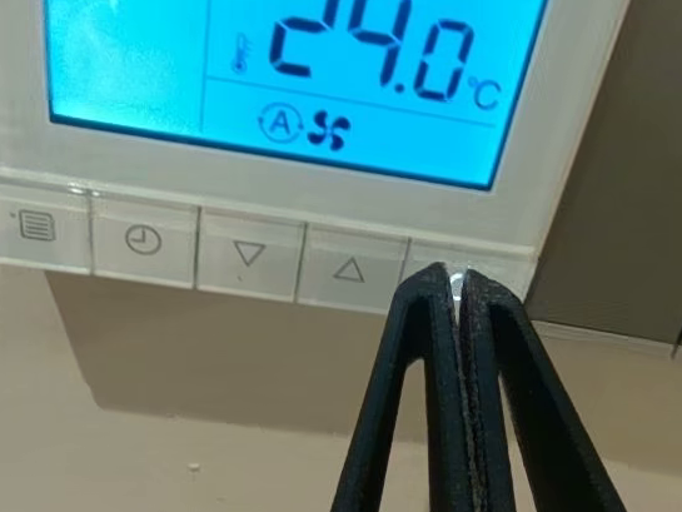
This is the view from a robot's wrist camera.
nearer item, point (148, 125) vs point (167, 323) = point (148, 125)
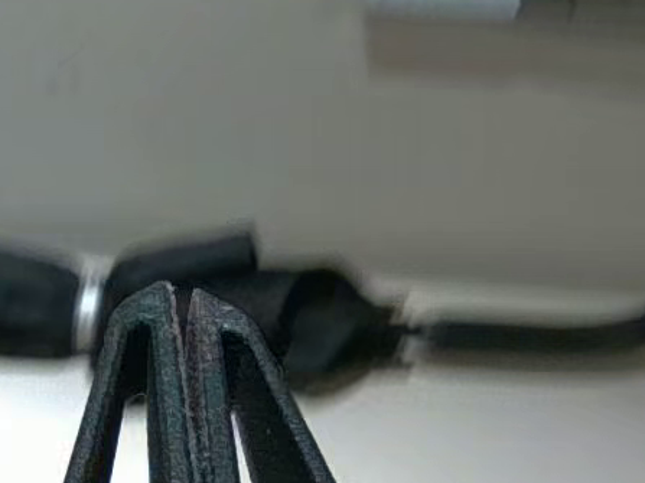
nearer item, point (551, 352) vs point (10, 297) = point (10, 297)
